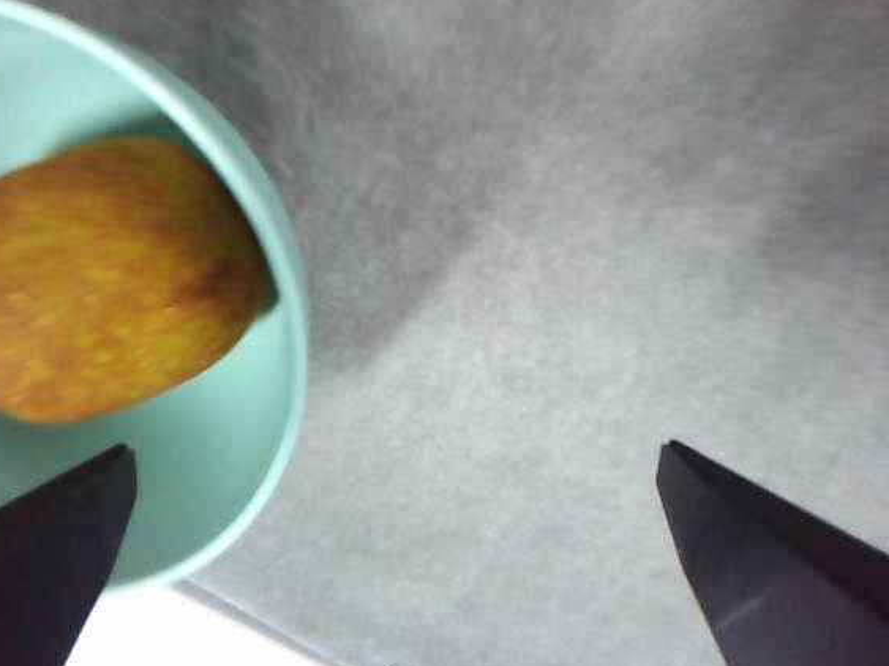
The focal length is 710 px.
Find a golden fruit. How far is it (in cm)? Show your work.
Location: (93, 283)
Edges: (38, 161), (140, 403)
Size in pixels = √((140 − 38)² + (403 − 161)²) = 263 px
Actual size ≈ 5.3 cm
Distance from the camera = focal length × actual size / size in pixels = 710 × 5.3 / 263 = 14.3 cm
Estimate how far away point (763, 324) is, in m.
0.170
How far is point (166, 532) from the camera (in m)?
0.154
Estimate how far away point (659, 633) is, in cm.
20.5
